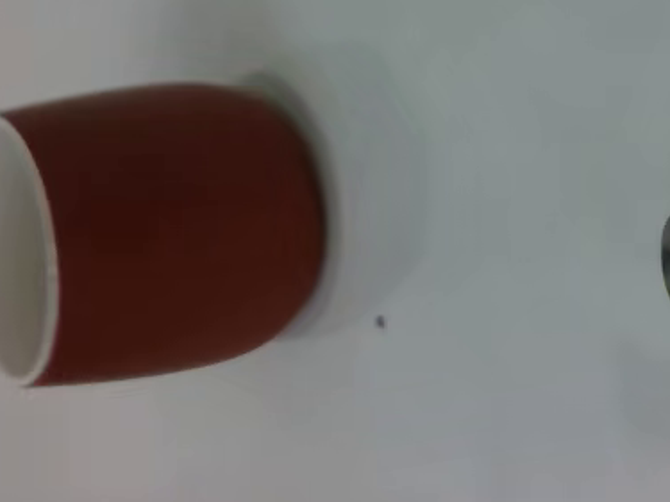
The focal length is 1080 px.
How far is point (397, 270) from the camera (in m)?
0.32
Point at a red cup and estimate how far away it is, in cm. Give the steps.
Position in the image: (143, 222)
Edge pixels: (123, 92), (163, 373)
Apparent span = sqrt((163 - 123)^2 + (373 - 92)^2) = 284 px
Physical span: about 8.5 cm
Depth = focal length * physical span / apparent span = 1080 * 8.5 / 284 = 32.3 cm
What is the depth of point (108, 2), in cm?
44.9
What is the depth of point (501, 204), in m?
0.29
